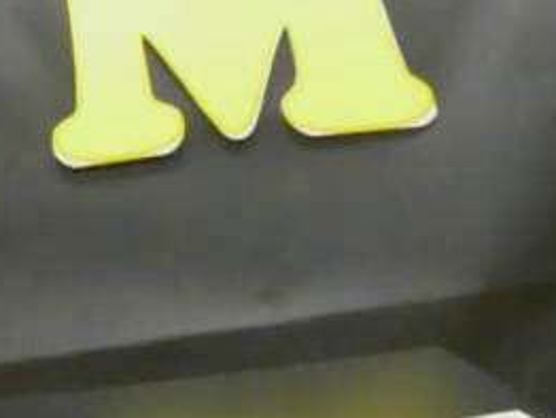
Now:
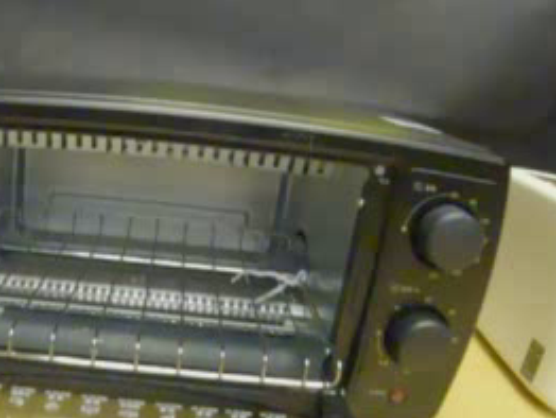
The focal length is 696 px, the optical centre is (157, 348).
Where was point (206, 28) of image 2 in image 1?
[170, 252]
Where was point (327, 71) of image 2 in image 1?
[338, 268]
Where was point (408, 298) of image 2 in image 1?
out of view
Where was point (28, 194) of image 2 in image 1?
out of view
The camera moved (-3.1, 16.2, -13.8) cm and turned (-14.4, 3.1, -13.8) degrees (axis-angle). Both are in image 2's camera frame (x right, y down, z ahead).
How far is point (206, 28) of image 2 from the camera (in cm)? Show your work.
In image 1: (170, 252)
Lens distortion: too large to triangulate
Estimated depth: about 66.8 cm
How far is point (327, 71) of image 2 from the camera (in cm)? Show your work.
In image 1: (338, 268)
Lens distortion: too large to triangulate
Estimated depth: about 68.2 cm
